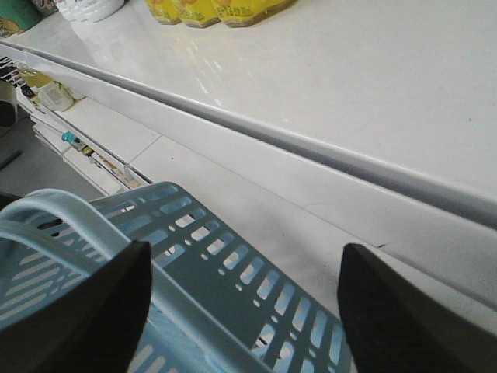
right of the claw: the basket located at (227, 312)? no
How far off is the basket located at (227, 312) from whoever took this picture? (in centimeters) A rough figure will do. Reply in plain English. The basket located at (227, 312) lies at roughly 24 cm from the camera.
